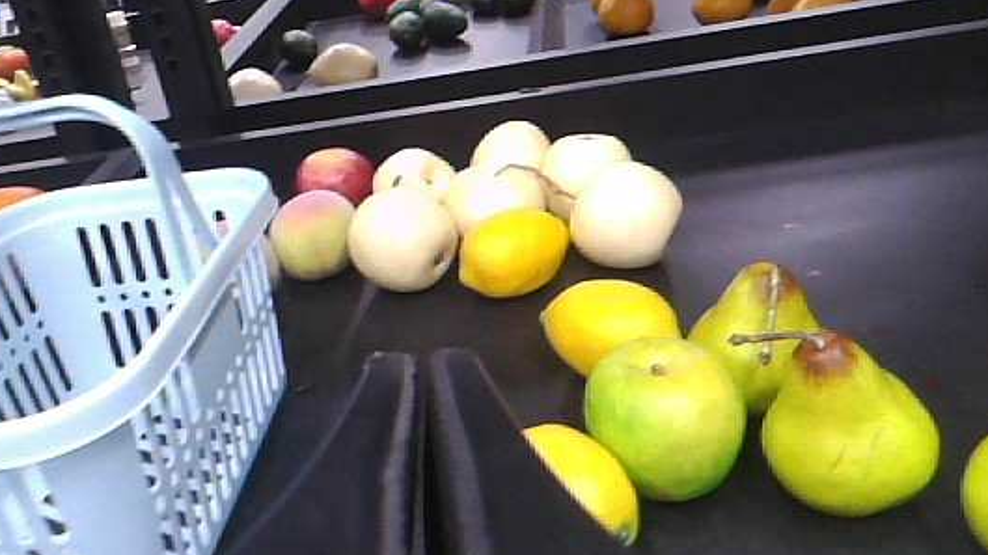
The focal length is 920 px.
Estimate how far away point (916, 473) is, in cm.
42.3
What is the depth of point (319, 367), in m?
0.662
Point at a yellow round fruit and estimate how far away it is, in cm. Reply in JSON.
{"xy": [595, 313], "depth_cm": 55.9}
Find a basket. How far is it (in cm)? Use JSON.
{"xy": [32, 457], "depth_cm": 36.8}
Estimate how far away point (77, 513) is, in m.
0.400
